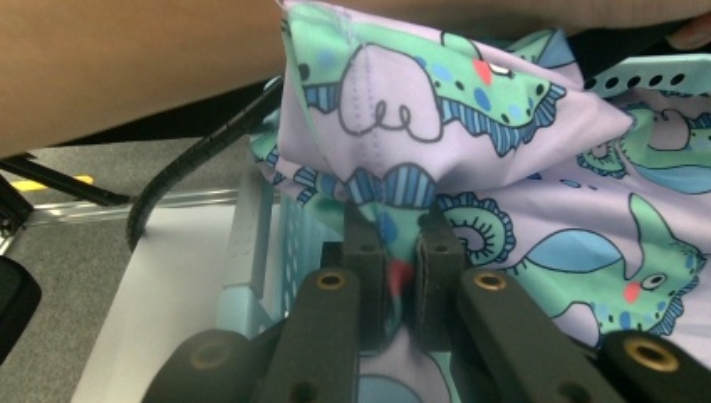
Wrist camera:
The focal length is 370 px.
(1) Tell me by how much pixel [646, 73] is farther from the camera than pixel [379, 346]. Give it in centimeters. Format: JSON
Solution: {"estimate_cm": 16}
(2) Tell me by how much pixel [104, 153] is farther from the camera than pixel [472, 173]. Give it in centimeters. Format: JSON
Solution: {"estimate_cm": 128}
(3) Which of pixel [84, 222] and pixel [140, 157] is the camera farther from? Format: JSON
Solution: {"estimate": "pixel [140, 157]"}
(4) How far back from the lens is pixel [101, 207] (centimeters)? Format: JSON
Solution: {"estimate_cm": 119}
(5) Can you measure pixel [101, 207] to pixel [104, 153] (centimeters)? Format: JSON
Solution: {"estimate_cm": 30}
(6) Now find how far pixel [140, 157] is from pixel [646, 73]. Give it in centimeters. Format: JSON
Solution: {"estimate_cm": 150}
